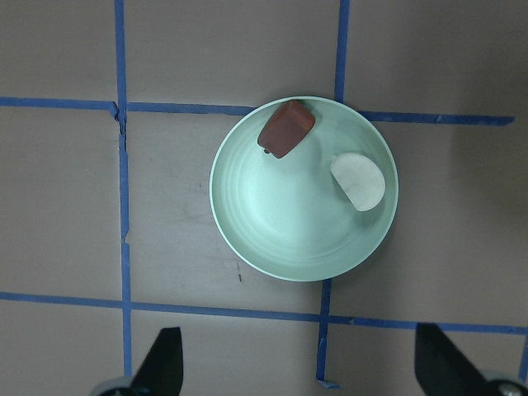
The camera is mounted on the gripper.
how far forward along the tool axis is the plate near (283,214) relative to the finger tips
0.276 metres

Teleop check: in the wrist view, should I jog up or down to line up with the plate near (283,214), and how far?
0.010 metres up

